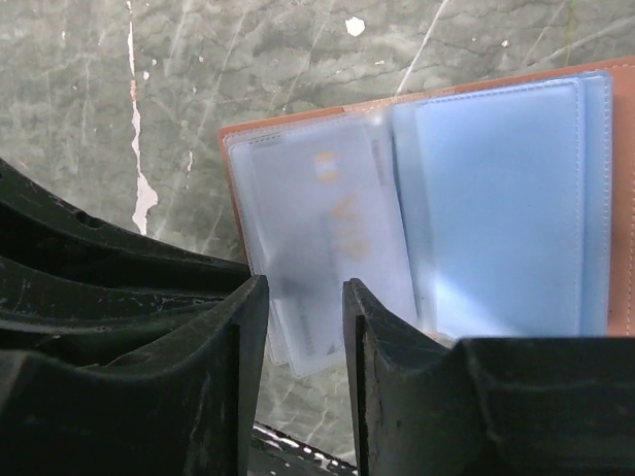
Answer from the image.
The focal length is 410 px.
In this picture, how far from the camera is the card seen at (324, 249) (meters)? About 0.156 m from the camera.
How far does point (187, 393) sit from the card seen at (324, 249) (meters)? The distance is about 0.097 m.
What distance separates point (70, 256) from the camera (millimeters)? That's 135 mm.
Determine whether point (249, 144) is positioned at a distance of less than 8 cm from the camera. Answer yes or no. no
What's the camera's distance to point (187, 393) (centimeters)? About 6.4 cm.
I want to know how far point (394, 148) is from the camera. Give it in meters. 0.152 m from the camera.
